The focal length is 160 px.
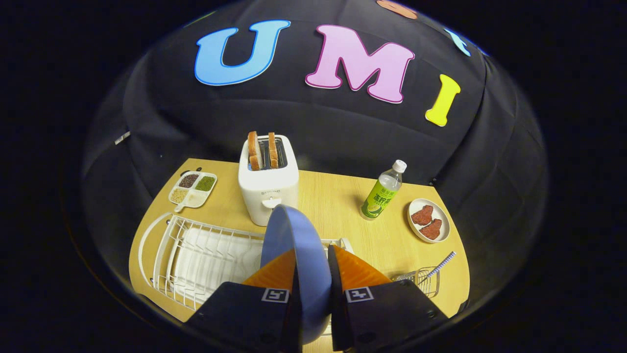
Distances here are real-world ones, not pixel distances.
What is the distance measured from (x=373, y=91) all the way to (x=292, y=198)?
46.0cm

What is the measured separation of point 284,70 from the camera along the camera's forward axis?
1.160ft

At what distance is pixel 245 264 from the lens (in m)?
0.284

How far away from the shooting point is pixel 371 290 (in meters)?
0.062

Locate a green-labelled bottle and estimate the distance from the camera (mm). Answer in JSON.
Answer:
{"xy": [383, 193], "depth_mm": 367}

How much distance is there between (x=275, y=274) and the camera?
0.289 feet

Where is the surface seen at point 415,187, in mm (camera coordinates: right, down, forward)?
(427, 22, 609)

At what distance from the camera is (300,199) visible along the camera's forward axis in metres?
0.470

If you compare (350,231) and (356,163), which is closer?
(350,231)

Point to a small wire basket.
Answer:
[424,283]

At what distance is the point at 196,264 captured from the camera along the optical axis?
0.242 metres

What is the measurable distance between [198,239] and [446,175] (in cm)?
121.7

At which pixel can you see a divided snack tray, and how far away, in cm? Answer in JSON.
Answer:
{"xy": [193, 189], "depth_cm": 38.9}

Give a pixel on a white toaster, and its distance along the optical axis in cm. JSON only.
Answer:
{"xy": [268, 184], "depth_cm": 28.1}

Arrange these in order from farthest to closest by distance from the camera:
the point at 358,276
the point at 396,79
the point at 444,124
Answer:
the point at 444,124, the point at 396,79, the point at 358,276

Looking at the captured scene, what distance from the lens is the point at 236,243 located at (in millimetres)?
315

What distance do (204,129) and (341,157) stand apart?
21.93 inches

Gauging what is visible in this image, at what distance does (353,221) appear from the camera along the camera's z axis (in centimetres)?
43.7

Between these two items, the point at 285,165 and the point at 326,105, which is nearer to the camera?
the point at 285,165

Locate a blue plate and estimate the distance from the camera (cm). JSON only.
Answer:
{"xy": [299, 245], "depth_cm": 10.9}

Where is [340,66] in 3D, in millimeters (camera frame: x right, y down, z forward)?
(69, -403, 357)

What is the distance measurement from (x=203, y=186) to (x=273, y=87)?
413 millimetres

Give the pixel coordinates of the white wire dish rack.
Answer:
(196, 255)
